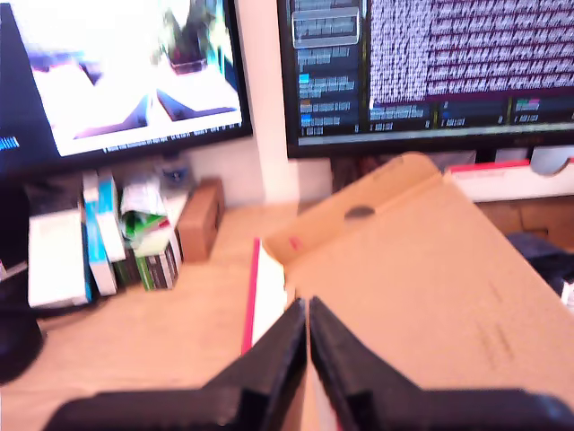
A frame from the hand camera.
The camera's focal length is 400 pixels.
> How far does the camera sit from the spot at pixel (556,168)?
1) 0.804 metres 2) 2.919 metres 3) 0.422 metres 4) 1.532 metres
3)
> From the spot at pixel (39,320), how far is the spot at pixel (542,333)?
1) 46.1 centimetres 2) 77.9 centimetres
1)
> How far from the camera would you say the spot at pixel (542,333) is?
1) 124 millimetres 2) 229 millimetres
2)
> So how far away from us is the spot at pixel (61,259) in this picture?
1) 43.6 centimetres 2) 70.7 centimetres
1)
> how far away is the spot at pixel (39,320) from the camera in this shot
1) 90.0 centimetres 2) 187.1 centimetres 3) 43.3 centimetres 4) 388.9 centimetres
3)
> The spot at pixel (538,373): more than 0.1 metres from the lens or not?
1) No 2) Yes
2)
